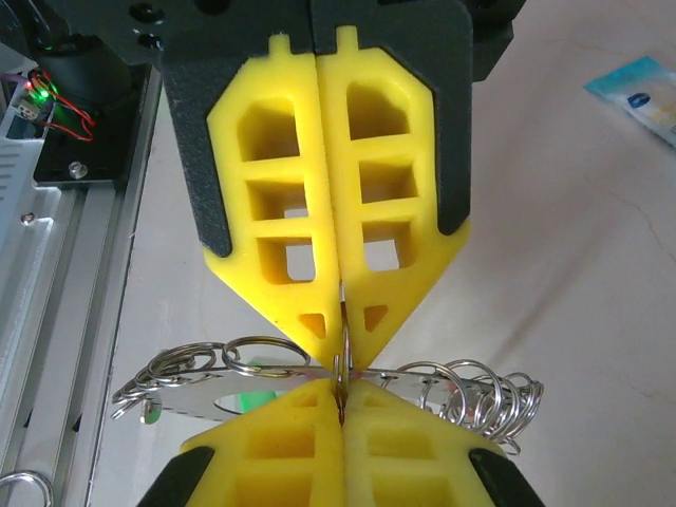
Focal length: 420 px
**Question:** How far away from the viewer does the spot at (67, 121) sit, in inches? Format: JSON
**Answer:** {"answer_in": 13.4}

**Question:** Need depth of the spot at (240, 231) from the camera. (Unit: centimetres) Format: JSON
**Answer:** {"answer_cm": 8.1}

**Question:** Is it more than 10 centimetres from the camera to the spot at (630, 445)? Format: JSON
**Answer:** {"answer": true}

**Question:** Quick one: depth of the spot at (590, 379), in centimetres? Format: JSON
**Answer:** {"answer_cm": 27.4}

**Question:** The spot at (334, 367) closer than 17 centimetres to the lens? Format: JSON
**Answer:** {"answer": true}

